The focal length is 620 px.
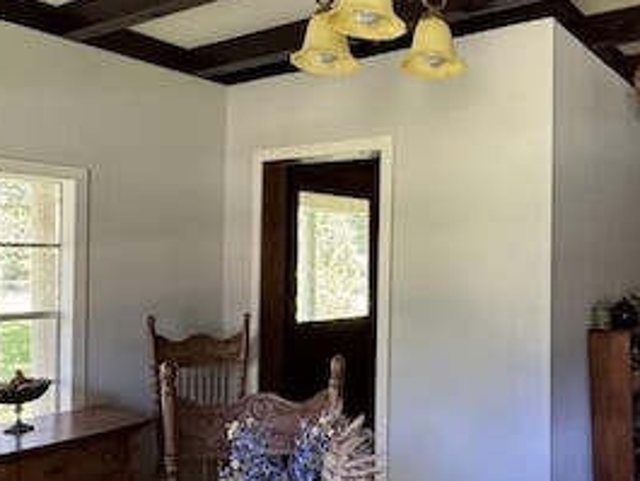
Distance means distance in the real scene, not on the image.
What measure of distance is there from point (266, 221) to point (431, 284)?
1.30 m

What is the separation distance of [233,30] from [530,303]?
2164 mm

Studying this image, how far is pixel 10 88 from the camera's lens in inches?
133

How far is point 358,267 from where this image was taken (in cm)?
513

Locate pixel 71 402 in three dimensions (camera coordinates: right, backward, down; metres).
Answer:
(-1.14, -3.50, 0.81)

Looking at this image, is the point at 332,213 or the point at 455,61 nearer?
the point at 455,61

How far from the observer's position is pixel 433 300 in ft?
9.79

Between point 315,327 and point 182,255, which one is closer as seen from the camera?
point 182,255

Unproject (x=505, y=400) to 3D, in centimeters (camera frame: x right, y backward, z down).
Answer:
(84, -264, 72)

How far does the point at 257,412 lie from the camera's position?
229 cm

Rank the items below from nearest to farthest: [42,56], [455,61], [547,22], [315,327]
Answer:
[455,61]
[547,22]
[42,56]
[315,327]

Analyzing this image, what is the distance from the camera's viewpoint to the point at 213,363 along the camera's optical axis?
3.80m

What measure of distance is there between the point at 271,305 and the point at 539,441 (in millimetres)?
1936

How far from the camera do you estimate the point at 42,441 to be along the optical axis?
285 centimetres

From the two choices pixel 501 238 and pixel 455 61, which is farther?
pixel 501 238

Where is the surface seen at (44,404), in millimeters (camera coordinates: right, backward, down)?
(-1252, -3500, 816)

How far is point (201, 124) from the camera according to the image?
4042 millimetres

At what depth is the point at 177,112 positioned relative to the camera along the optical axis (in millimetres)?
3941

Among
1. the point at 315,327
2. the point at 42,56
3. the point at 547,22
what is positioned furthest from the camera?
the point at 315,327

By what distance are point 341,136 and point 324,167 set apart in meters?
1.29

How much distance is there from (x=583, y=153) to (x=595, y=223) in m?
0.38

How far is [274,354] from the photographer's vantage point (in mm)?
3943

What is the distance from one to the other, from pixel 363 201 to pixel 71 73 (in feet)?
7.50
